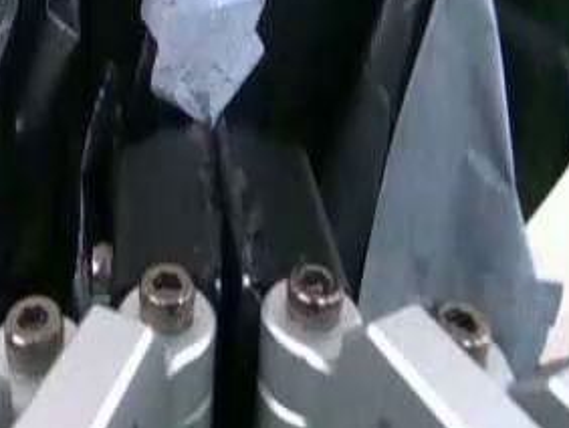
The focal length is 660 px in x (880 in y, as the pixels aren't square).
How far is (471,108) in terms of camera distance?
0.633 feet

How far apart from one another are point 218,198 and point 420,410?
0.045 m

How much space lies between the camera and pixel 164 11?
0.120 m

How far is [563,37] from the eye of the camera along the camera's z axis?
273 mm

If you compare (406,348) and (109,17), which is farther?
(109,17)

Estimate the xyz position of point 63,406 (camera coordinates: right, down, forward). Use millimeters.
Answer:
(-24, 16, 71)

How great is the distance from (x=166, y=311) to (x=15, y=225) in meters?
0.052

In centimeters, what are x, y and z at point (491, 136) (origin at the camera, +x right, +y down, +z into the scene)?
(5.6, -1.7, 19.5)

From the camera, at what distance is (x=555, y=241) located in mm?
512

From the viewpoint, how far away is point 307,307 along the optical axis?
0.303 feet

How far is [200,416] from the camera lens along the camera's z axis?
0.093 metres

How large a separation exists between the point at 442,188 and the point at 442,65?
0.026m

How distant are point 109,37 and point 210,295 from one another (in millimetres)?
55

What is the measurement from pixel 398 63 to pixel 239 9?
7.3 cm

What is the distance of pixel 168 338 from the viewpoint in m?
0.090

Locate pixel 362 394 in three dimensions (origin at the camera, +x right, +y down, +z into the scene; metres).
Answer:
(0.009, 0.016, 0.085)

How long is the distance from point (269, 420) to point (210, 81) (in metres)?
0.051

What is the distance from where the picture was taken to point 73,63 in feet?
0.407

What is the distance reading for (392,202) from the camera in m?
0.195
